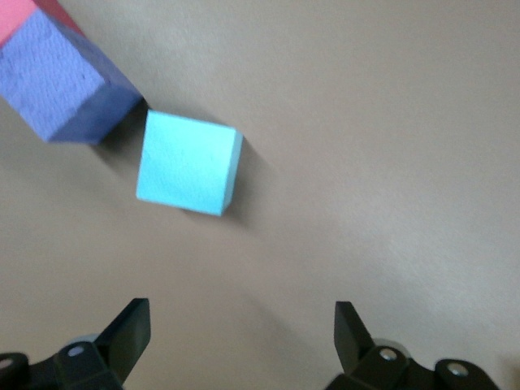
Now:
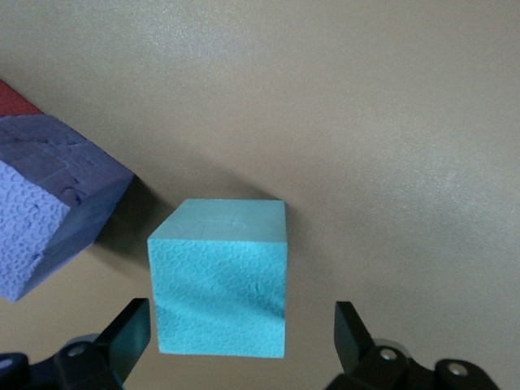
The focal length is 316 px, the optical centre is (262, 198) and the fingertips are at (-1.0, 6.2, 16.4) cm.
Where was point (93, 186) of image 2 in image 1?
[118, 83]
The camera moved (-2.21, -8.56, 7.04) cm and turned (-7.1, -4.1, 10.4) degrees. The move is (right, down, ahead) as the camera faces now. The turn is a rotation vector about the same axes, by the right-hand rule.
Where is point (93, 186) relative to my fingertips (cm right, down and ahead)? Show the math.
Match in image 1: (118, 83)
Lens distortion: small
Without the rotation = (118, 83) rotated by (7.1, 4.1, -10.4) degrees = (116, 68)
Disparity in y = 68 - 186 = -118 px
Pixels from centre = 68 - 198 = -130 px
Depth = (focal length * move down - pixels from centre * move ahead) / disparity = (316 * (-8.56) - (-130) * 7.04) / (-118) = (-2704.96 - (-915.2)) / (-118) = -1789.76 / (-118) = 15.2 cm
Right of the camera = (x - centre x) * depth / focal length = (93 - 262) * 15.2 / 316 = -8.1 cm
Down from the camera = (y - centre y) * depth / focal length = (186 - 198) * 15.2 / 316 = -0.6 cm
From the fingertips = (right, down, depth) - fingertips = (-8.1, -0.6, 15.2) - (-1.0, 6.2, 16.4) = (-7.1, -6.8, -1.2) cm
Would the fingertips close on that exact spot? no
